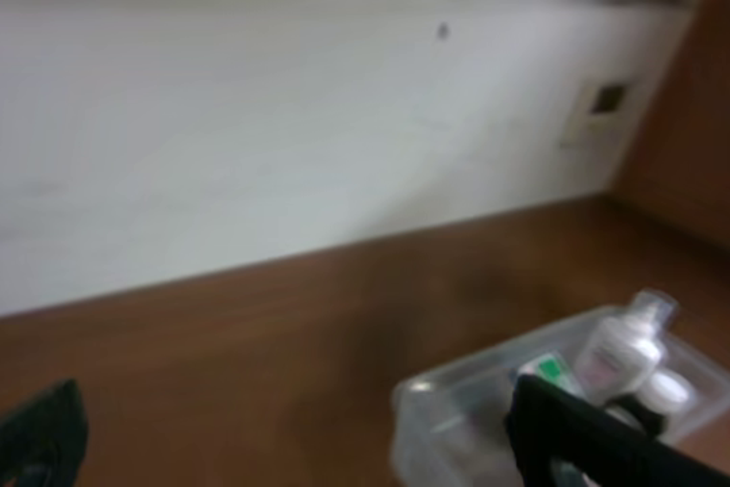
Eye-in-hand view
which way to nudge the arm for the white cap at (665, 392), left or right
right

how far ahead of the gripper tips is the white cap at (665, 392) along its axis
roughly 0.216 metres

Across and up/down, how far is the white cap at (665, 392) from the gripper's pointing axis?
right by 0.320 metres / down by 0.213 metres

